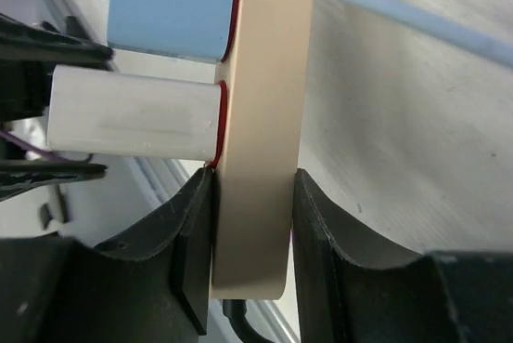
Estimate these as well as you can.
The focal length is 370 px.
**Question:** Is it true that the white charger block at <104, 112> is anywhere but the left half of the image?
A: yes B: no
**Answer:** B: no

**Question:** From the camera's view, which side of the white charger block at <104, 112> should I push, left or right, to slide it away from the beige socket strip?
A: right B: left
**Answer:** A: right

